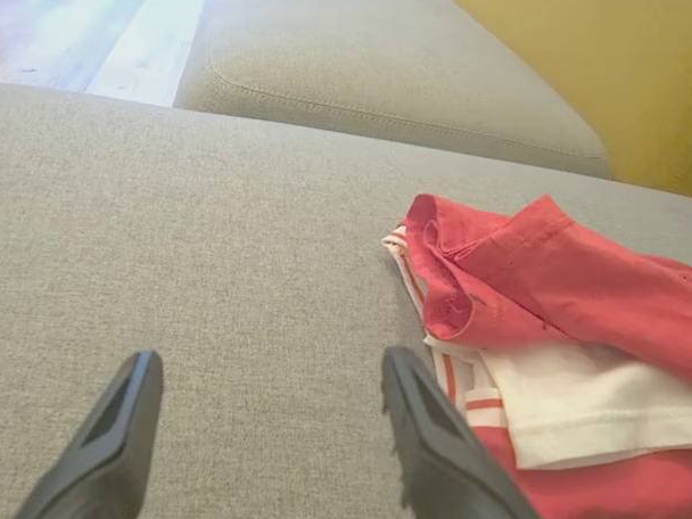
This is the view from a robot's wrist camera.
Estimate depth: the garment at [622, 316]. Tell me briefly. From the lens, the garment at [622, 316] is about 253 millimeters away.
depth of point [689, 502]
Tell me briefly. Point [689, 502] is at a depth of 232 millimeters.
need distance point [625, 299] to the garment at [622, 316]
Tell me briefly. Point [625, 299] and the garment at [622, 316] sit about 9 millimeters from each other.
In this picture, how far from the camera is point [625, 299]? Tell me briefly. The range from the camera to point [625, 299] is 257 millimeters.
